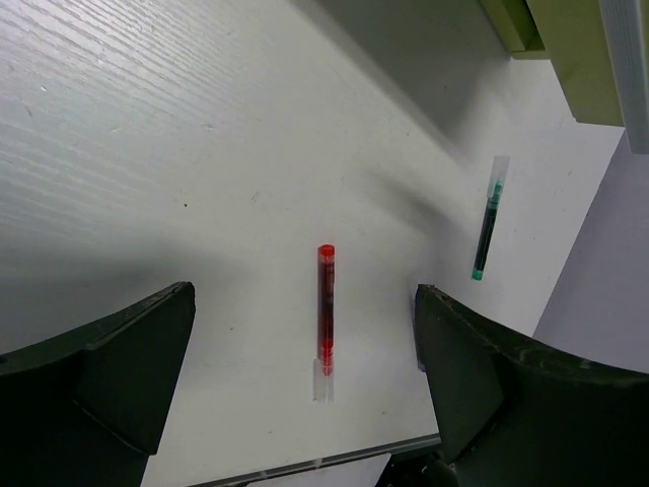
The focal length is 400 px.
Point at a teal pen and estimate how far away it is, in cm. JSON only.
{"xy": [501, 161], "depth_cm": 41.2}
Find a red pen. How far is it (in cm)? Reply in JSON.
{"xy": [322, 370], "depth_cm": 32.7}
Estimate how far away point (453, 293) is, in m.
0.441
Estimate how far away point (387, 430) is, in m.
0.444
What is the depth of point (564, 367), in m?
0.070
